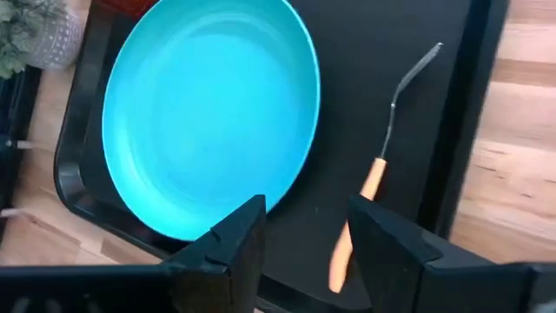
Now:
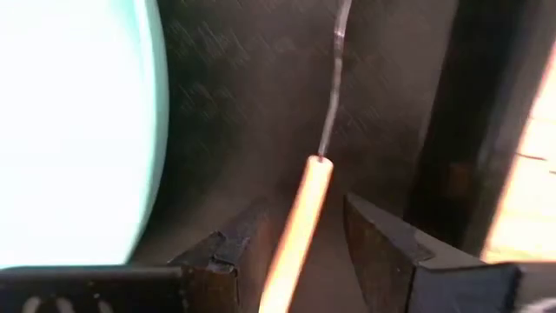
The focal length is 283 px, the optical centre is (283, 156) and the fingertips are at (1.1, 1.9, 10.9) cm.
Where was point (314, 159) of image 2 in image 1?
[379, 157]
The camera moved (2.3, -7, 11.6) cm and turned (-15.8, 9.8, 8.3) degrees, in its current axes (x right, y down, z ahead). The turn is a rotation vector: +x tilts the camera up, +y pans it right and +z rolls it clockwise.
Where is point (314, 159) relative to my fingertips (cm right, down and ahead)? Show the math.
In image 1: (379, 157)
Lens distortion: small
Without the rotation = (379, 157) rotated by (15.8, -9.8, -8.3) degrees = (324, 68)
Parallax in y = 68 - 159 = -91 px
Pixels from centre = 68 - 156 = -88 px
Depth = (focal length × move down - pixels from centre × move ahead) / parallax = (283 × (-7) - (-88) × 11.6) / (-91) = (-1981 - (-1020.8)) / (-91) = -960.2 / (-91) = 10.6 cm
Right of the camera = (x - centre x) × depth / focal length = (314 - 283) × 10.6 / 283 = 1.2 cm
Down from the camera = (y - centre y) × depth / focal length = (159 - 156) × 10.6 / 283 = 0.1 cm
Offset = (right, down, depth) - fingertips = (1.2, 0.1, 10.6) - (1.1, 1.9, 10.9) = (0.1, -1.8, -0.3) cm
Is that point where the fingertips would close? maybe
